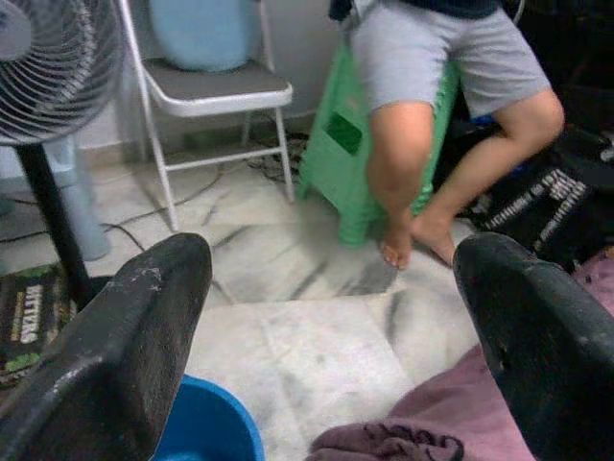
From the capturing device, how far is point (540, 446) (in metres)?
0.069

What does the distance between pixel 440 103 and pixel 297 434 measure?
0.870 meters

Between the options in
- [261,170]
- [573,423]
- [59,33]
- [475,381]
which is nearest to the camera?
[573,423]

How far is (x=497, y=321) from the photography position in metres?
0.082

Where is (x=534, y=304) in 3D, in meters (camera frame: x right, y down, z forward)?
(0.039, 0.013, 0.068)

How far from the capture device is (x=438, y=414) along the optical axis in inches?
20.91

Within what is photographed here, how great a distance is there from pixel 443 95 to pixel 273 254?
2.057ft

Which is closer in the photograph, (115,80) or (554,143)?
(115,80)

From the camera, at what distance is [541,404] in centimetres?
6.8

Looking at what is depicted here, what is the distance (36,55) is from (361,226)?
2.816 feet

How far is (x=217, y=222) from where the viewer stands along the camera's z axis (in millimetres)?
1189

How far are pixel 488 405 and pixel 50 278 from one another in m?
0.813

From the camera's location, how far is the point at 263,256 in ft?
3.654

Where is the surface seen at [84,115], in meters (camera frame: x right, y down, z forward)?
(-0.286, -0.147, 0.495)

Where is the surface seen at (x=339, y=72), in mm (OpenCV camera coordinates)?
(79, -429, 1055)

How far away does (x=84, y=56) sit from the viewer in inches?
18.94

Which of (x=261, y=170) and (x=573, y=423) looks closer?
(x=573, y=423)

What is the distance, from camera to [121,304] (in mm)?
63

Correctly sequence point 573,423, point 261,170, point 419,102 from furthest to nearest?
point 261,170
point 419,102
point 573,423

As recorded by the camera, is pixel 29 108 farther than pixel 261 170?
No

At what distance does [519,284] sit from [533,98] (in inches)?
41.12

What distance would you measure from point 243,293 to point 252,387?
25.0cm

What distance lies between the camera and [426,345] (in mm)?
974
